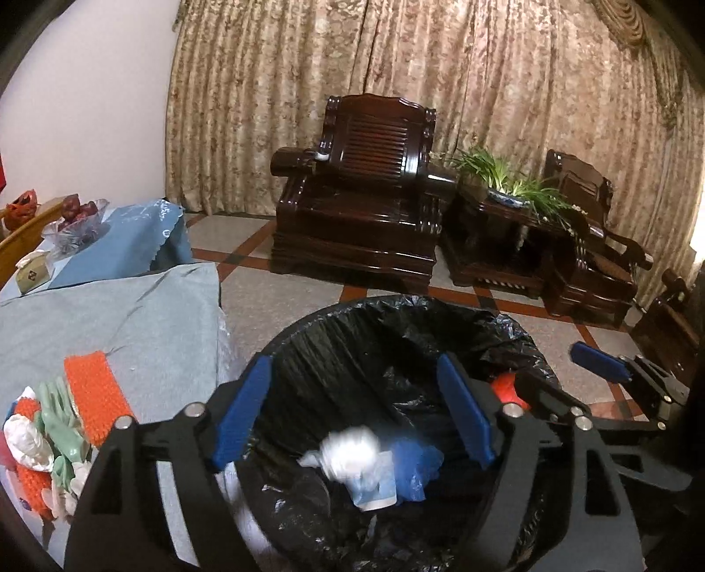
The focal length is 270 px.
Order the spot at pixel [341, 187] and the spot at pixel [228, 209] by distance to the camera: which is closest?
The spot at pixel [341, 187]
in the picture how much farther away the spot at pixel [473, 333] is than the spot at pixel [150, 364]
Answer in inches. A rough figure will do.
3 in
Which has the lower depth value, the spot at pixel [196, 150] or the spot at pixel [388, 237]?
The spot at pixel [388, 237]
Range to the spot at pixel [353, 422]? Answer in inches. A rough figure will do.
12 in
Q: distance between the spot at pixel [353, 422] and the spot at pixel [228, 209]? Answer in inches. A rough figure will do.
87 in
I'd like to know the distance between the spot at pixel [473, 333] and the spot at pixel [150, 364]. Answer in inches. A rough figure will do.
16 in
